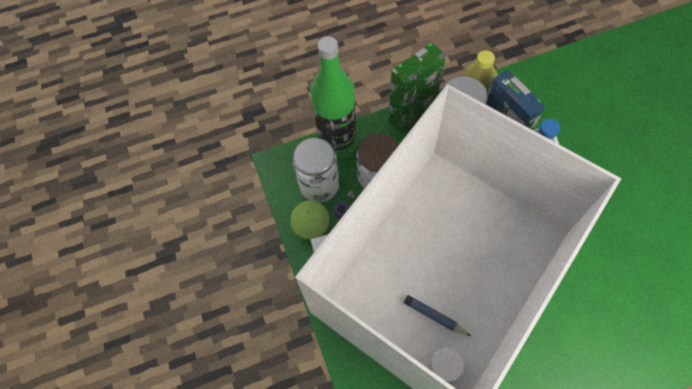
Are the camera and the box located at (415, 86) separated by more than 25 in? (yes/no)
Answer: Yes.
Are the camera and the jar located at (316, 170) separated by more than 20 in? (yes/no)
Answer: Yes.
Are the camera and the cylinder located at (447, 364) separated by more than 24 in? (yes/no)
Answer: Yes.
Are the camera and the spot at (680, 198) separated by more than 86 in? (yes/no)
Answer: No.
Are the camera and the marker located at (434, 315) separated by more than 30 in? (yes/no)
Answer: Yes.
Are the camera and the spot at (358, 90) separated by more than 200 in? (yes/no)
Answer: No.
